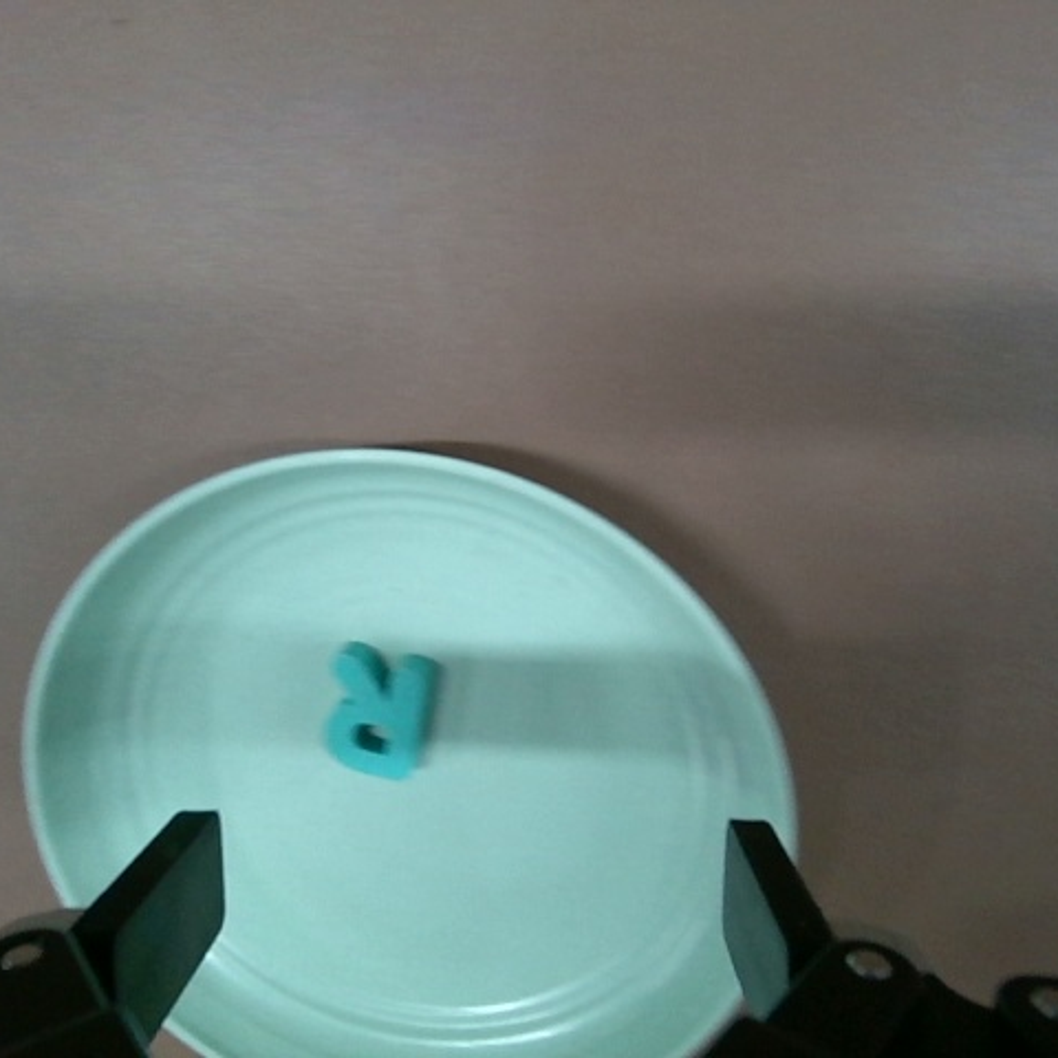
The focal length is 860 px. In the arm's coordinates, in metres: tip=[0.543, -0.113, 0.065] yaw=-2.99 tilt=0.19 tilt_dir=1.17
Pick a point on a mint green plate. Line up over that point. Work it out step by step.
Mint green plate: at (148, 640)
Going straight down, the gripper lands at: (516, 707)
Gap right in the picture ≈ -0.099 m
Gap up in the picture ≈ 0.019 m
Picture right, in the arm's axes = (cos(yaw), sin(yaw)) = (cos(-2.99), sin(-2.99)) = (-0.989, -0.151)
Picture up, in the arm's axes = (-sin(yaw), cos(yaw)) = (0.151, -0.989)
Move = gap right × picture right + gap up × picture up = -0.099 × (-0.989, -0.151) + 0.019 × (0.151, -0.989) = (0.101, -0.004) m
Goal = tip + move = (0.543, -0.113) + (0.101, -0.004) = (0.644, -0.117) m
Distance to move = √(0.101² + (-0.004)²) = 0.101 m
Lined up before the move (within 0.02 m)? 0.101 ≥ 0.02, so no
